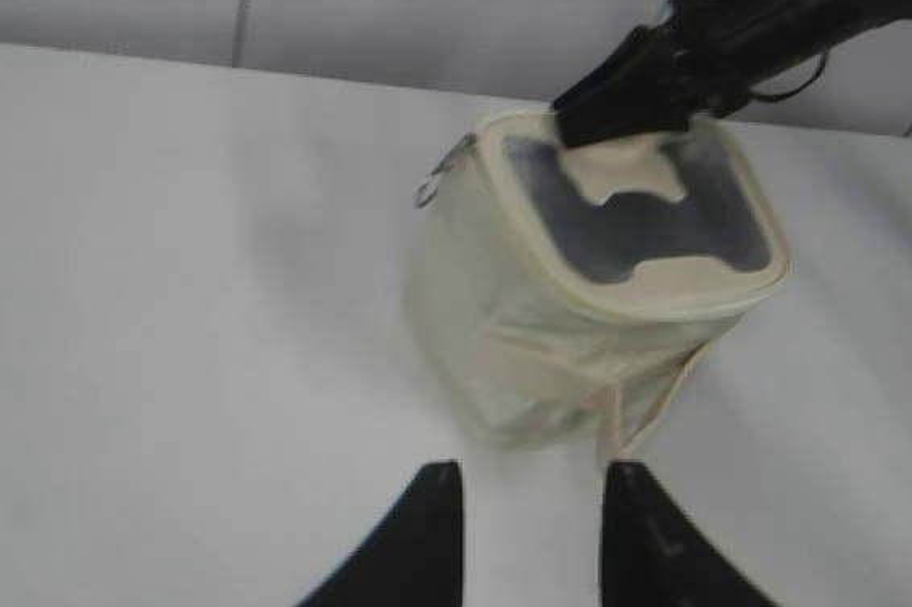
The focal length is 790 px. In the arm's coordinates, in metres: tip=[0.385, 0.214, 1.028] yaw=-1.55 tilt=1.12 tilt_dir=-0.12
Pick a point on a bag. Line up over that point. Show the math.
Bag: at (548, 342)
Spot straight below the gripper: below the image
Error right in the image ≈ 0.067 m
Error up in the image ≈ 0.199 m
Image right, in the arm's axes = (cos(yaw), sin(yaw)) = (cos(-1.55), sin(-1.55)) = (0.021, -1.000)
Image up, in the arm's axes = (-sin(yaw), cos(yaw)) = (1.000, 0.021)
Move = error right × image right + error up × image up = 0.067 × (0.021, -1.000) + 0.199 × (1.000, 0.021) = (0.200, -0.063) m
New position = tip + move = (0.385, 0.214) + (0.200, -0.063) = (0.585, 0.151) m
Distance to move = √(0.200² + (-0.063)²) = 0.210 m
Lined up already (within 0.02 m)? 0.210 ≥ 0.02, so no
